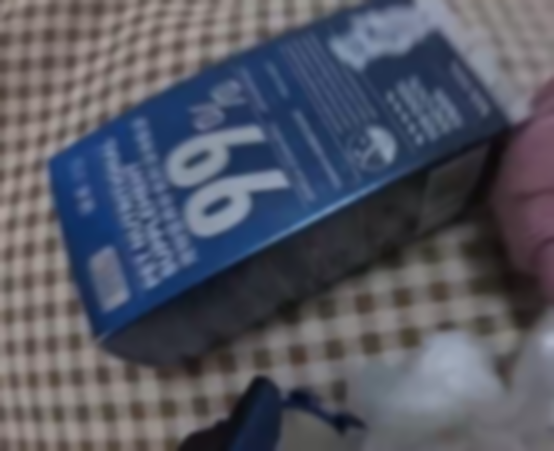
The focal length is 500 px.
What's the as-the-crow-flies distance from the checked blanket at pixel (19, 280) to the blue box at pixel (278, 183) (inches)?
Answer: 5.9
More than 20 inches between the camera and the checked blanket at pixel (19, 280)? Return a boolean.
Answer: false
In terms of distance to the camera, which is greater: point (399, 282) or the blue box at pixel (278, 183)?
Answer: point (399, 282)
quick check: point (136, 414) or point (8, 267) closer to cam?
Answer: point (136, 414)
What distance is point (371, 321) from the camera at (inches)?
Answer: 6.7
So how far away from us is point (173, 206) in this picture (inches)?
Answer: 5.0
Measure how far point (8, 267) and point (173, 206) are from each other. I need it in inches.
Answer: 5.2
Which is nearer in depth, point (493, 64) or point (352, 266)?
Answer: point (493, 64)
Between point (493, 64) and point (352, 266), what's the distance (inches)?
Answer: 3.1
